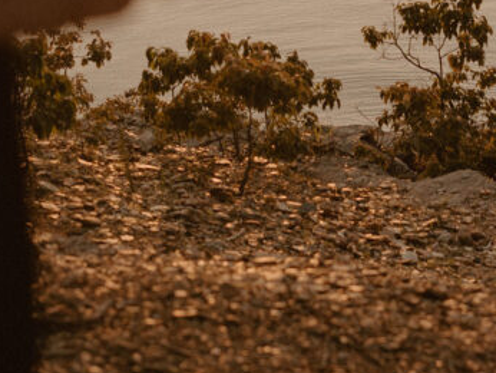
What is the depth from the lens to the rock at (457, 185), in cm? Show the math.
Opposite edges: (414, 198), (489, 179)
Real size across the view: about 26.7 cm
Apparent size = sqrt((489 - 414)^2 + (198 - 179)^2) = 77 px
Focal length: about 1500 px
Distance = focal length * real size / apparent size = 1500 * 26.7 / 77 = 520.1 cm
